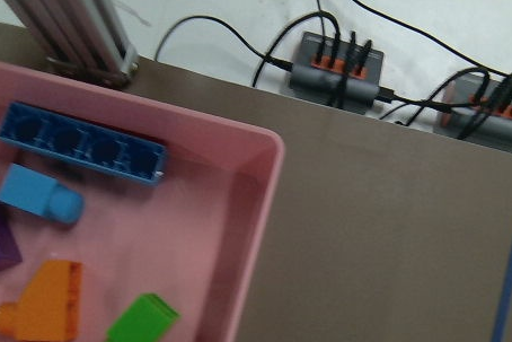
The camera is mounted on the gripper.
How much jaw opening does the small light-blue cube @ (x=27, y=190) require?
Around 3.1 cm across.
